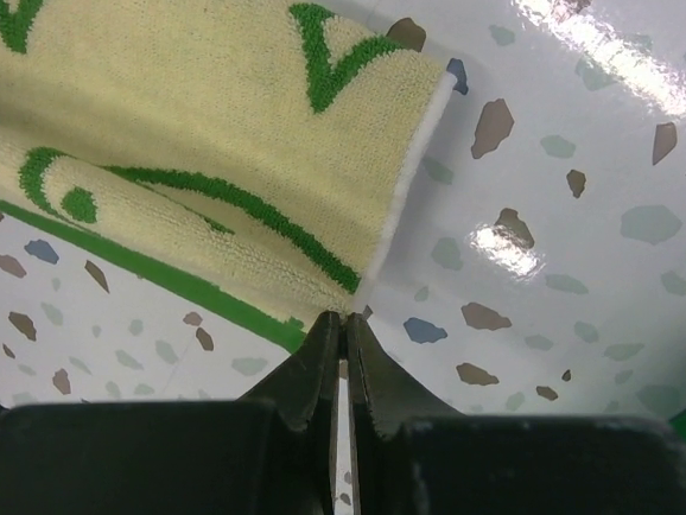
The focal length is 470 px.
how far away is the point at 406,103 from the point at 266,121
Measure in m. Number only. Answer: 0.048
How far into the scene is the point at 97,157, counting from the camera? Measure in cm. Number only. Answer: 18.3
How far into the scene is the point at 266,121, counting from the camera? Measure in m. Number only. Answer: 0.160
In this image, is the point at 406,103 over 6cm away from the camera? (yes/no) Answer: yes
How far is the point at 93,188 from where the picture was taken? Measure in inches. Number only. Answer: 6.2
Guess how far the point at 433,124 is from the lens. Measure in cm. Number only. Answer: 14.2
